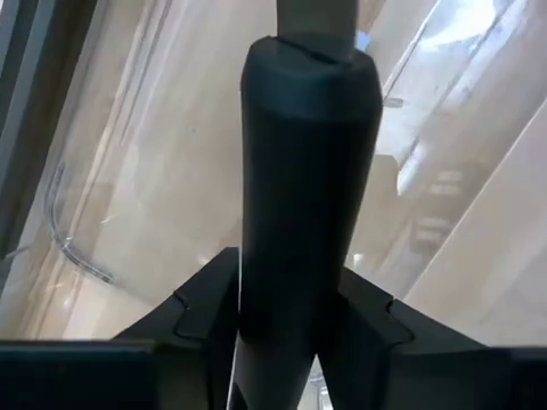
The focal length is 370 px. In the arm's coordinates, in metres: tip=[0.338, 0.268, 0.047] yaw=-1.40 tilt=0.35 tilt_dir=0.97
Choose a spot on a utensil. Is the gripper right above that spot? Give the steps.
Utensil: at (305, 205)
Going straight down, the gripper lands at: (273, 272)
Offset right in the image ≈ 0.013 m
Offset up in the image ≈ 0.025 m
Image right, in the arm's axes = (cos(yaw), sin(yaw)) = (cos(-1.40), sin(-1.40)) = (0.170, -0.985)
Image up, in the arm's axes = (-sin(yaw), cos(yaw)) = (0.985, 0.170)
Move = offset right × image right + offset up × image up = 0.013 × (0.170, -0.985) + 0.025 × (0.985, 0.170) = (0.027, -0.009) m
Goal = tip + move = (0.338, 0.268) + (0.027, -0.009) = (0.365, 0.259) m
Length of the move = √(0.027² + (-0.009)²) = 0.028 m
Lined up (within 0.02 m)? 0.028 ≥ 0.02, so no
